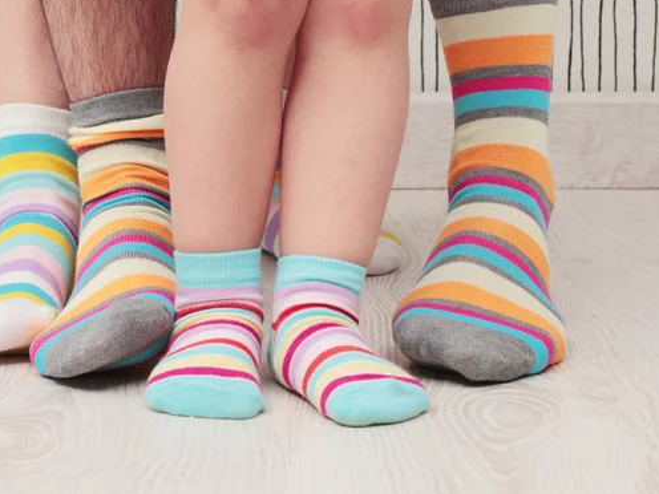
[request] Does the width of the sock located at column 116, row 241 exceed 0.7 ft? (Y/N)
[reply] N
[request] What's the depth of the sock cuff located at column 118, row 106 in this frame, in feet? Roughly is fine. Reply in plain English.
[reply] The camera is 6 ft from the sock cuff located at column 118, row 106.
